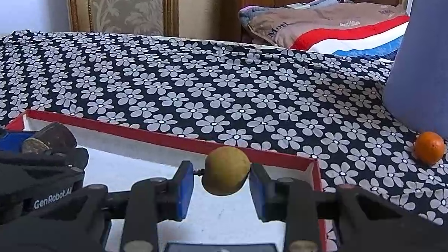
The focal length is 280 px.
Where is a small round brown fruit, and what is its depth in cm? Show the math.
Pixel: (227, 176)
Endpoints: (222, 195), (230, 146)
Size in pixels = sqrt((230 - 222)^2 + (195 - 146)^2) = 50 px
Real size ≈ 2.6 cm
Distance from the camera = focal length * real size / size in pixels = 280 * 2.6 / 50 = 14.6 cm
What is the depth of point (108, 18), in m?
0.936
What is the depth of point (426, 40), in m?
0.314
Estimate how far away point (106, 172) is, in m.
0.253
